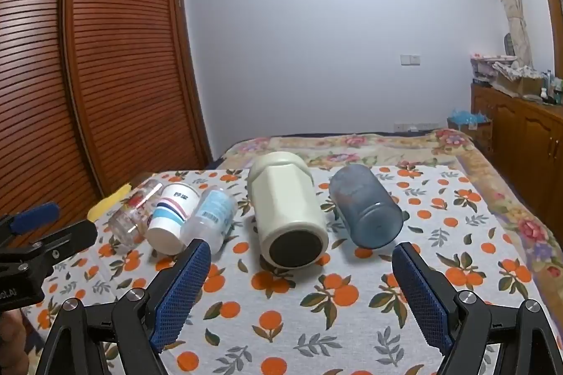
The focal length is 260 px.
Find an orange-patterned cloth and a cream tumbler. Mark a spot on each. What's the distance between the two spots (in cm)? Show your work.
Orange-patterned cloth: pixel (320, 350), depth ≈ 17.1 cm
Cream tumbler: pixel (290, 219), depth ≈ 23.4 cm
Offset across the image ≈ 10.4 cm
Depth offset = 23.4 − 17.1 = 6.3 cm
Straight-line distance = √(offset across the image² + depth offset²) = √(10.4² + 6.3²) = 12.2 cm
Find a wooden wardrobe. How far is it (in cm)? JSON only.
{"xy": [87, 100], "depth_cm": 64.3}
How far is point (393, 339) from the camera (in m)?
0.168
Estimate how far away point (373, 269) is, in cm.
24.6
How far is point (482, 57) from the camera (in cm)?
155.5
